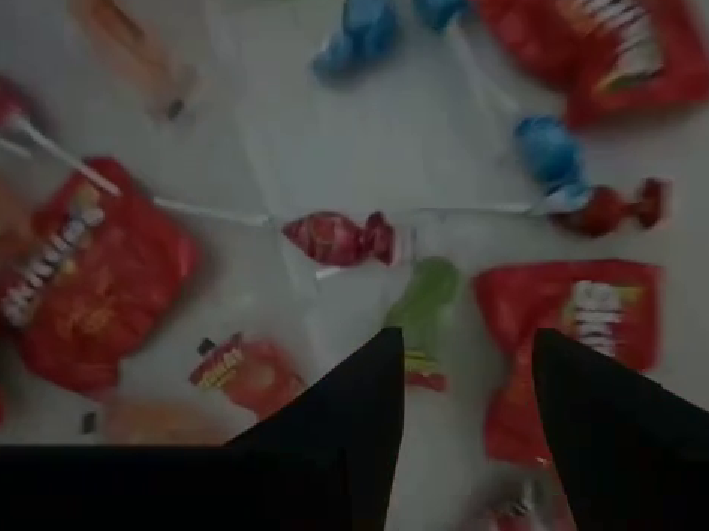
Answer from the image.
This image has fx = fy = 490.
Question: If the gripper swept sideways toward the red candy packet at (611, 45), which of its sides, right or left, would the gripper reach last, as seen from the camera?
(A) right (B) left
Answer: A

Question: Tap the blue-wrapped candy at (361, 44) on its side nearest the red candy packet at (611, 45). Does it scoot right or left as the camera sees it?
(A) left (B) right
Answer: A

